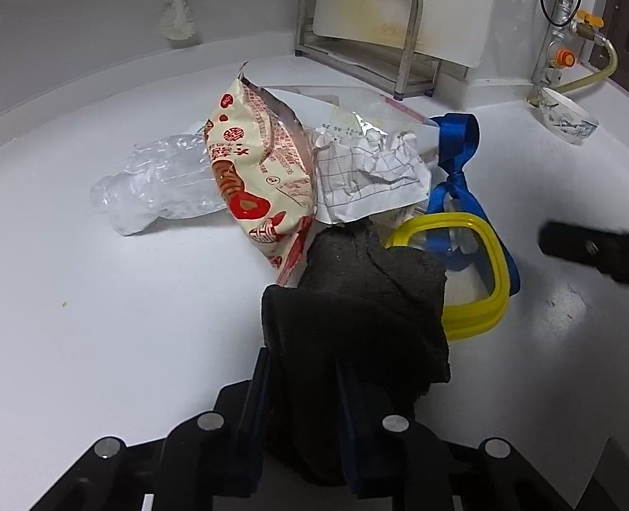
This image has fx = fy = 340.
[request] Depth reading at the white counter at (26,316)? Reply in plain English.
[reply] The camera is separated from the white counter at (26,316) by 14.4 cm.
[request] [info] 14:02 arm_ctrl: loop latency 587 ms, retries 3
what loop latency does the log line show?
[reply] the log shows a loop latency of 587 ms.
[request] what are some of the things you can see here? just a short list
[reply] dark cloth, snack bag, crumpled paper, blue ribbon, yellow frame, bowl
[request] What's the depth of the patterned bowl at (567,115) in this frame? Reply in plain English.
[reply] The patterned bowl at (567,115) lies at roughly 39.0 cm from the camera.
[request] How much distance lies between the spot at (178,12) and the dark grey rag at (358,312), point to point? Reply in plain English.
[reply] In the real scene, the spot at (178,12) and the dark grey rag at (358,312) are separated by 43.7 cm, point to point.
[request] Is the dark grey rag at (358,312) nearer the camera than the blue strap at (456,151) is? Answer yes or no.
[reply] Yes.
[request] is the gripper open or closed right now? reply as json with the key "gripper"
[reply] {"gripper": "open"}
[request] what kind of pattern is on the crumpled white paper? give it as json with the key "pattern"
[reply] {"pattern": "grid lines"}
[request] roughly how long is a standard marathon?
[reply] a marathon is about 42.2 kilometres long.
